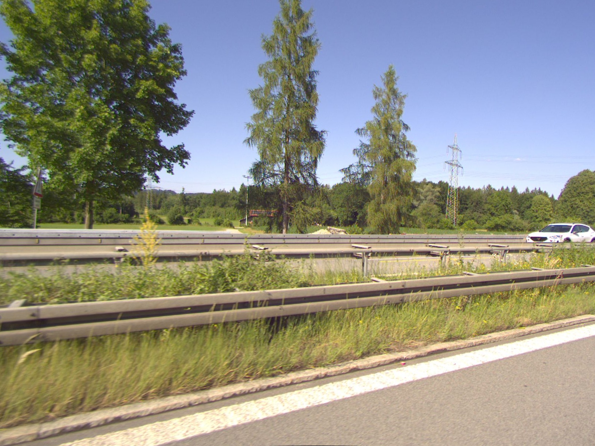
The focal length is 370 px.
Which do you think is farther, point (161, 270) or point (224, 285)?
point (224, 285)

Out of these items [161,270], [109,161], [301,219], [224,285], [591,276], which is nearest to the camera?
[161,270]

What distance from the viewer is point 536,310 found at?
561 cm

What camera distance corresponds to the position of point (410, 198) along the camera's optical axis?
2653 centimetres

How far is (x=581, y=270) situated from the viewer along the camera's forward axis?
7311mm

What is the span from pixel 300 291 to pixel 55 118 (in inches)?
681

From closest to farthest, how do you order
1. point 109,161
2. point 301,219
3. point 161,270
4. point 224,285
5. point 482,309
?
1. point 161,270
2. point 224,285
3. point 482,309
4. point 109,161
5. point 301,219

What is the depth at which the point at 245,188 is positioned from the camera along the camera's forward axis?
23.7 meters

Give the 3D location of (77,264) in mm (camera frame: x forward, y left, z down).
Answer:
(5043, 2905, 528)

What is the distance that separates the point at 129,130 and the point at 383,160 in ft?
54.2

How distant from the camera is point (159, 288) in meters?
4.20

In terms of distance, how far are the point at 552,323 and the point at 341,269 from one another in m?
3.43

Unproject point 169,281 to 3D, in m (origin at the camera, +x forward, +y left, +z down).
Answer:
(4.21, 1.43, 0.63)

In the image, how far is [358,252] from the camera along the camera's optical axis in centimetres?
661

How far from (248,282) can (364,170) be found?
2403 cm

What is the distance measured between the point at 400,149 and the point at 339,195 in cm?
618

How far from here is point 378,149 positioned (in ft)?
81.3

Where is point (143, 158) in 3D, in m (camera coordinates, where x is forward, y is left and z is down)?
(16.83, 6.85, -2.77)

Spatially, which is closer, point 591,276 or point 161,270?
point 161,270

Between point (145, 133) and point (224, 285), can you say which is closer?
point (224, 285)

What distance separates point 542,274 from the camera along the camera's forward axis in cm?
648

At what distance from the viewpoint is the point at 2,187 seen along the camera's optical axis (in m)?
18.5

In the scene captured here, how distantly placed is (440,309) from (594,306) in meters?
3.25
